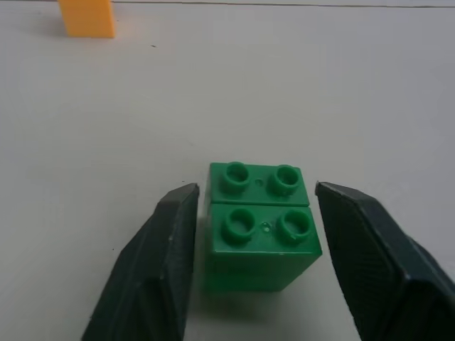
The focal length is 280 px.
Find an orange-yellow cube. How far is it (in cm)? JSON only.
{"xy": [87, 18], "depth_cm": 18.4}
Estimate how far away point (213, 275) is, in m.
0.088
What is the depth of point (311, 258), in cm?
8.0
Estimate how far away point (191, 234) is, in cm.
9.2
